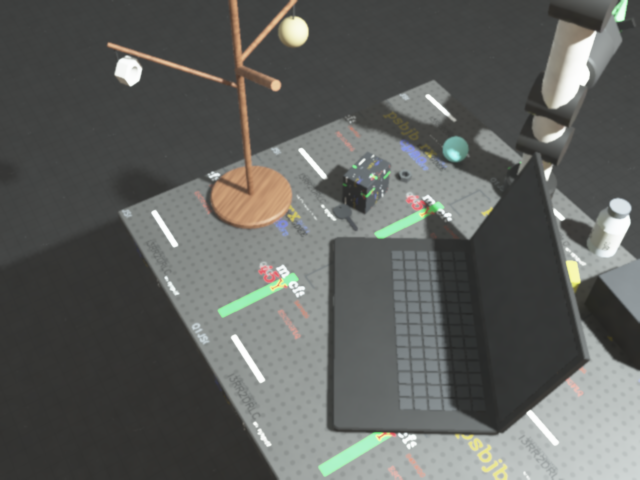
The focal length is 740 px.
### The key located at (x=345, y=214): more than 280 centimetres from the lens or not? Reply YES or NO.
NO

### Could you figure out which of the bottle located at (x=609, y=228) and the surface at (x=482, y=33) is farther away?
the surface at (x=482, y=33)

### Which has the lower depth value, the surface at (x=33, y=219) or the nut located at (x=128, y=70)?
the nut located at (x=128, y=70)

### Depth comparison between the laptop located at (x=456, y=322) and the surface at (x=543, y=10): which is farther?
the surface at (x=543, y=10)

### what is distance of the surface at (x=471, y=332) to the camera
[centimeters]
103.1 centimetres

